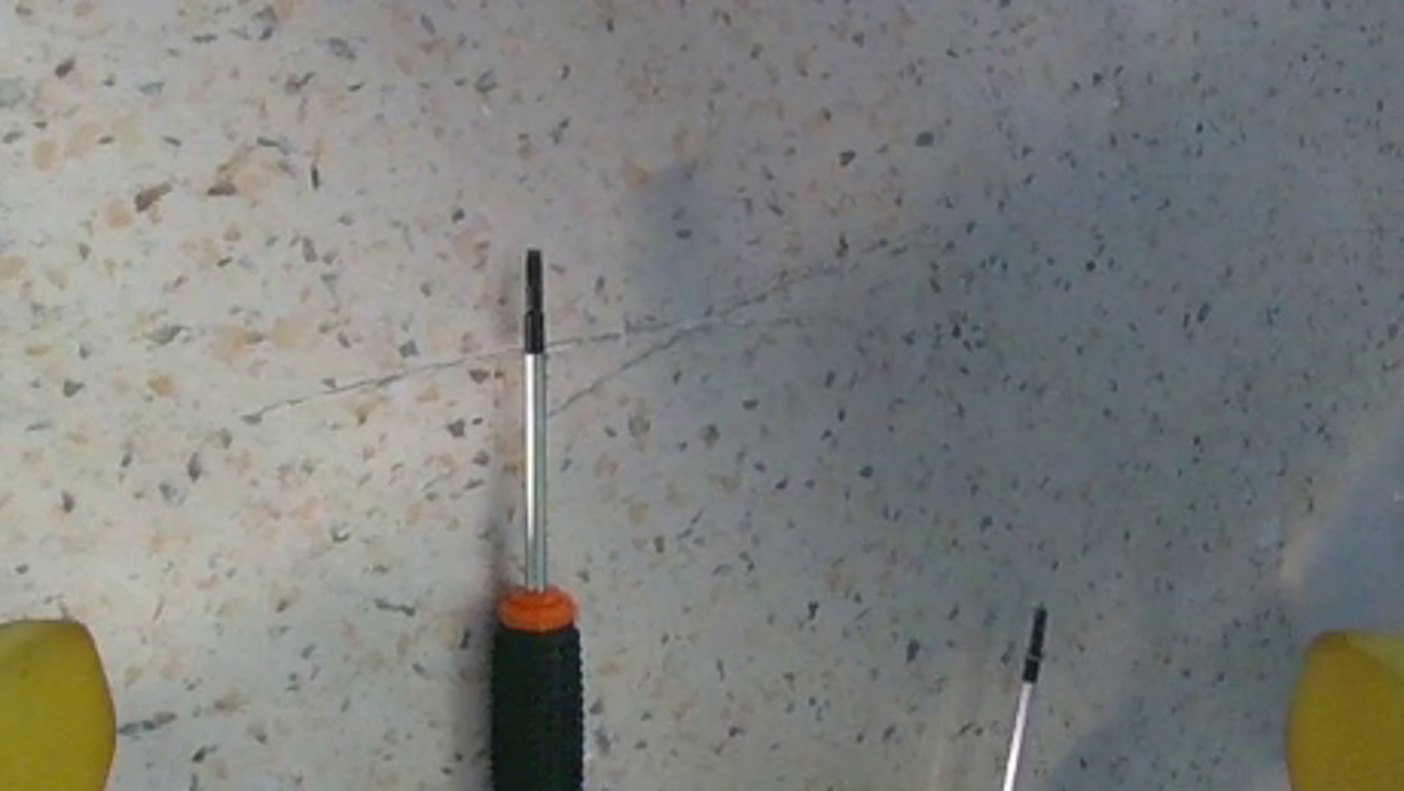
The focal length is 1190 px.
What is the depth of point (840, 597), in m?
0.21
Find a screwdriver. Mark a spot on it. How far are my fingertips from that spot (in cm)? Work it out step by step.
Where the fingertips would meet: pixel (693, 691), depth ≈ 9.3 cm
Screwdriver: pixel (538, 645), depth ≈ 17.0 cm
Forward = object depth - fingertip depth = 17.0 - 9.3 = 7.7 cm
Right of the fingertips ≈ -2.1 cm
Down from the fingertips ≈ 2.2 cm
Distance = √(forward² + right² + down²) = √(7.7² + (-2.1)² + 2.2²) = 8.3 cm
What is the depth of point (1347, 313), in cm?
30.0
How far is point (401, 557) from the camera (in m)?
0.17
